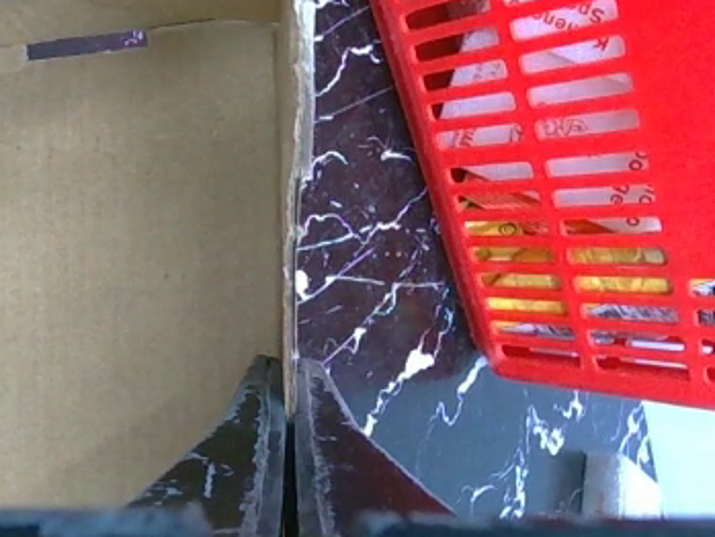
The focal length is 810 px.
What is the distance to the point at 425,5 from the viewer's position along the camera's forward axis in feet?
1.147

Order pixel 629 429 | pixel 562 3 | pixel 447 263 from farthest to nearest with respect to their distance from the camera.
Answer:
1. pixel 629 429
2. pixel 447 263
3. pixel 562 3

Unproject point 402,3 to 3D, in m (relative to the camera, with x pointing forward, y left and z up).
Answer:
(0.356, -0.019, 0.117)

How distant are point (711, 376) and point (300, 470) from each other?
0.326 m

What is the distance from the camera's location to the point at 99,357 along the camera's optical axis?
169mm

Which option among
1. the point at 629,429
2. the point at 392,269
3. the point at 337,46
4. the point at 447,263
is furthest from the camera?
the point at 629,429

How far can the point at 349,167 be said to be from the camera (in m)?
0.355

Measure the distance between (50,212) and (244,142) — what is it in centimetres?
4.7

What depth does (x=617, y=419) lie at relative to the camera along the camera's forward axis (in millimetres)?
663

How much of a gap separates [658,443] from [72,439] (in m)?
0.679

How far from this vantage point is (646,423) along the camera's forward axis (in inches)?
28.86

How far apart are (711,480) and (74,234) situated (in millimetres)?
706

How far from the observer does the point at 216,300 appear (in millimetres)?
164

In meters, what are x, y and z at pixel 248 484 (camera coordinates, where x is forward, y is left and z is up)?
(0.086, 0.012, -0.024)

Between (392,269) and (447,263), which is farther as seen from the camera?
(447,263)

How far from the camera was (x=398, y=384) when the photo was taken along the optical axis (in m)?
0.376

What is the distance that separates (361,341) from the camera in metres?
0.353

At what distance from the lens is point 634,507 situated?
1.909ft

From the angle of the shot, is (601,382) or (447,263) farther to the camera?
(447,263)

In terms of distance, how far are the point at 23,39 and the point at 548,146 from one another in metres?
0.240

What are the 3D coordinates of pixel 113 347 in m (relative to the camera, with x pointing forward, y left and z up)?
(0.169, 0.052, -0.017)

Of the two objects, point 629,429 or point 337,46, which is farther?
point 629,429

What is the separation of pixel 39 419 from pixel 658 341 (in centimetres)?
29.4
